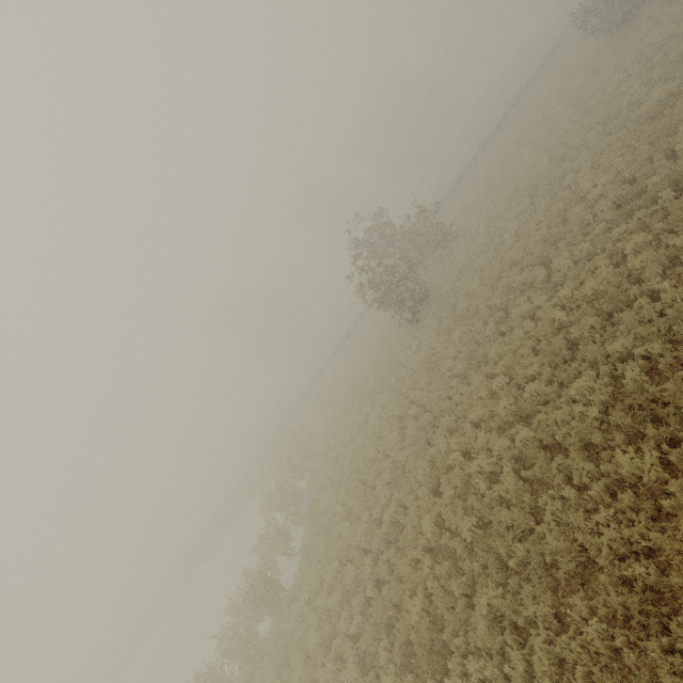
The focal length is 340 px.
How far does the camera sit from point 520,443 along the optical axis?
901 cm

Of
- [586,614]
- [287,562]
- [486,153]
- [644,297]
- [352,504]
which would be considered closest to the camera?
[586,614]

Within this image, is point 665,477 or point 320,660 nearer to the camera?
point 665,477

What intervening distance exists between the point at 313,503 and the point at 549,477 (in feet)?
44.4

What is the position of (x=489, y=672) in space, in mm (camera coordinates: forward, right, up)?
(6555, 2837, -6360)

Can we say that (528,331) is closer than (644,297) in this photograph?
No

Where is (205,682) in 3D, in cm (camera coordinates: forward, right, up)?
(1441, -574, -1438)

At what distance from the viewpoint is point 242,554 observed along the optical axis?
26797 mm

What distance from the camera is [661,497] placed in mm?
6133

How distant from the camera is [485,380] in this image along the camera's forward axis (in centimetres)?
1195

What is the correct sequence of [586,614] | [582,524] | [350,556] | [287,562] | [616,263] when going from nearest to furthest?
[586,614] → [582,524] → [616,263] → [350,556] → [287,562]

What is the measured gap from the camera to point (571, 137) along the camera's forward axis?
1789 centimetres

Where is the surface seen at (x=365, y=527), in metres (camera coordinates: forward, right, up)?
(13.06, 0.92, -7.12)

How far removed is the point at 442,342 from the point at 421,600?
10952mm

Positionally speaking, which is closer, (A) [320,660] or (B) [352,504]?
(A) [320,660]

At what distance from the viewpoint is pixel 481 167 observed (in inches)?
1228

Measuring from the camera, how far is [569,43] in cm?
3003

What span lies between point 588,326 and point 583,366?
114 centimetres

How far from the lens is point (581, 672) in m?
5.49
